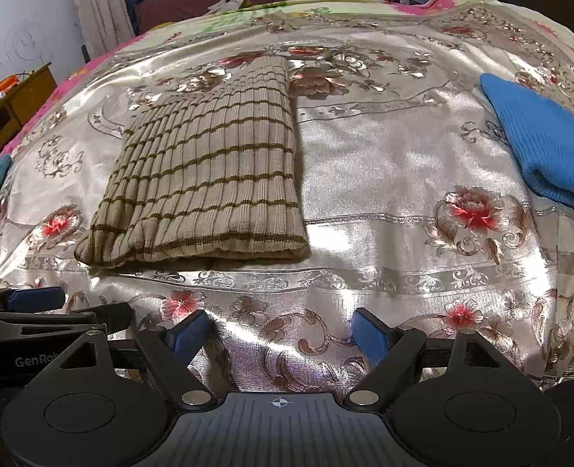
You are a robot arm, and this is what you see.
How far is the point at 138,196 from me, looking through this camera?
21.1cm
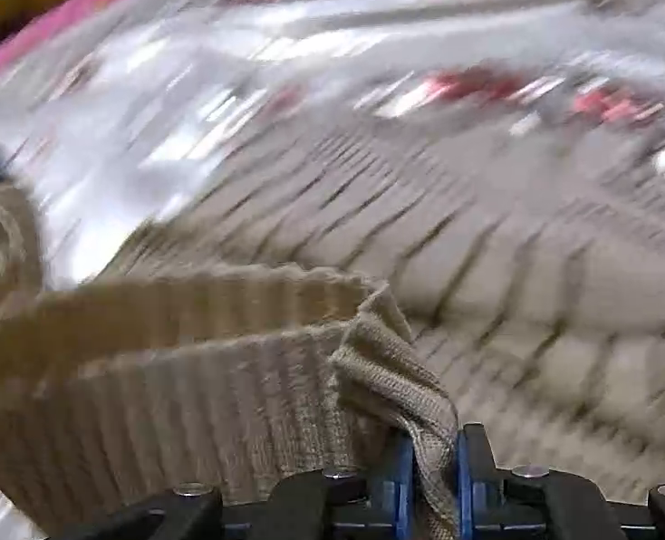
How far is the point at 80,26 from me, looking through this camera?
92.0cm
